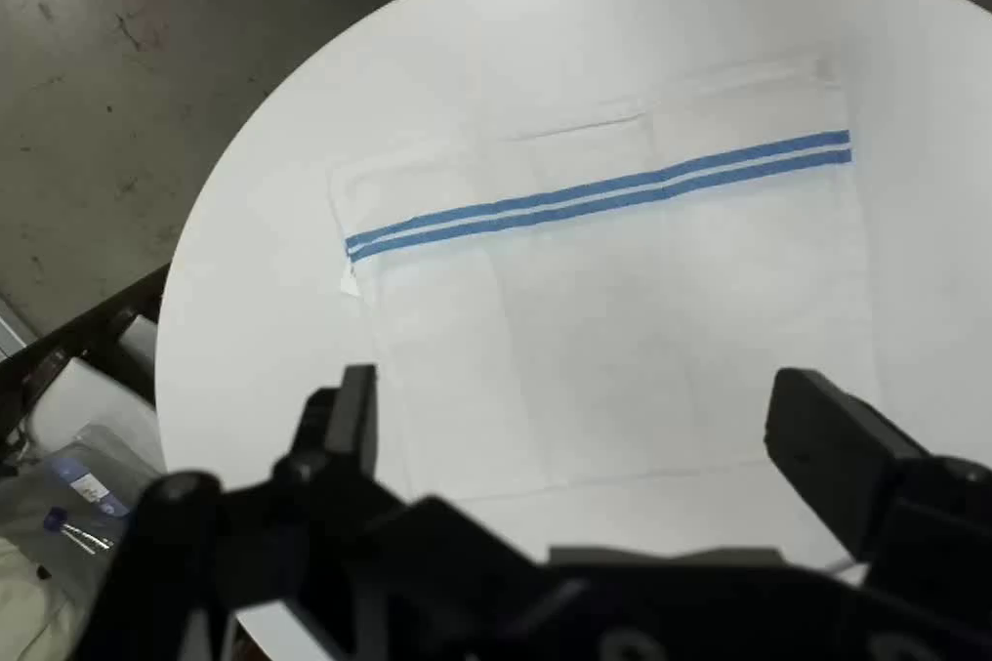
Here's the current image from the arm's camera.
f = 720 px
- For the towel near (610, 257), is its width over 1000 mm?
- no
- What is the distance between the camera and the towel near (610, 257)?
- 597 mm
